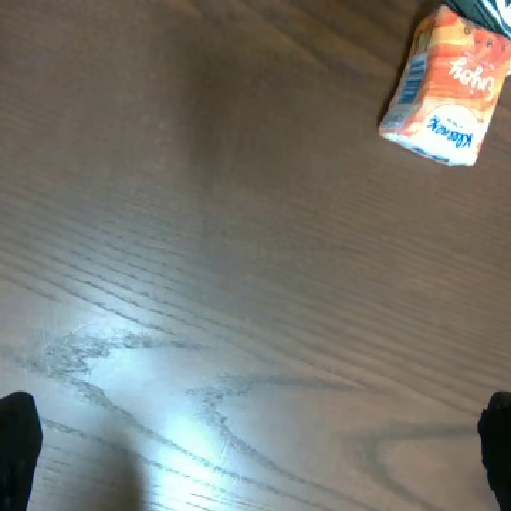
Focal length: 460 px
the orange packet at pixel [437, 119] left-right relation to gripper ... Right
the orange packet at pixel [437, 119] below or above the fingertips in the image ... Above
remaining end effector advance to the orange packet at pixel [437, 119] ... 7 inches
